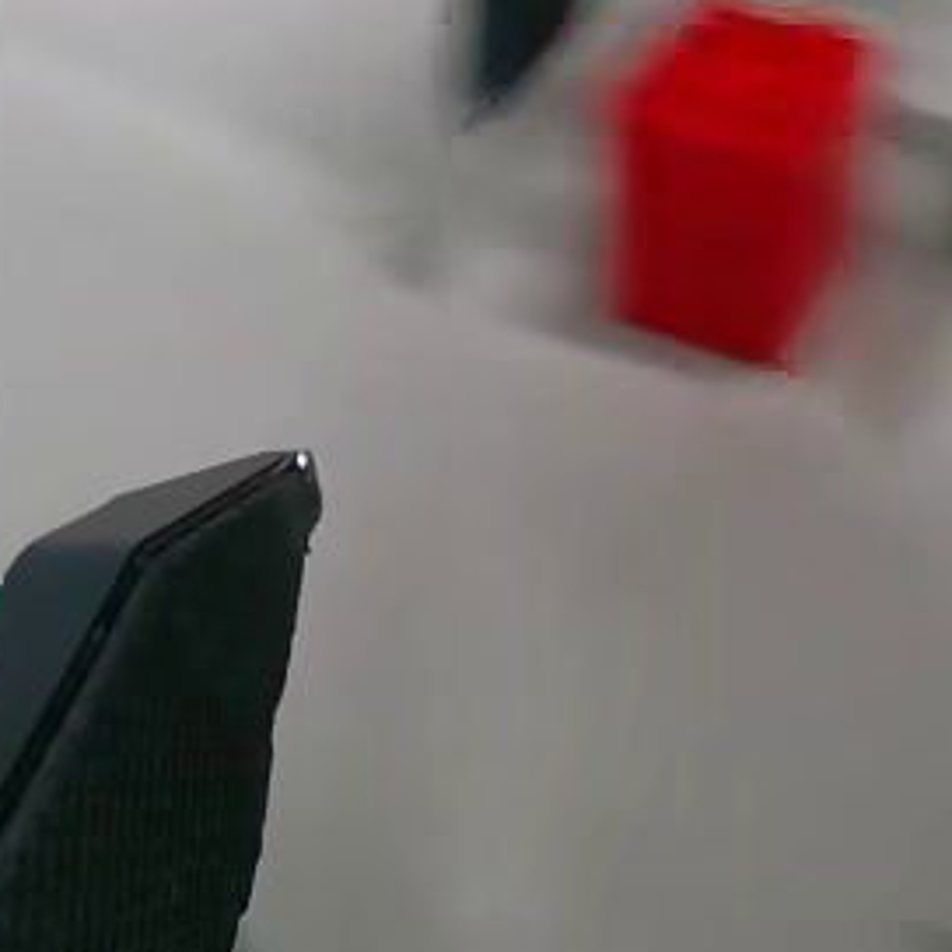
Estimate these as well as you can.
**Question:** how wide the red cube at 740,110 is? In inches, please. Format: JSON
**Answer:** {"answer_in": 1.4}

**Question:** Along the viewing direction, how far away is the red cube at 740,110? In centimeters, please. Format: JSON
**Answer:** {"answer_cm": 17.9}

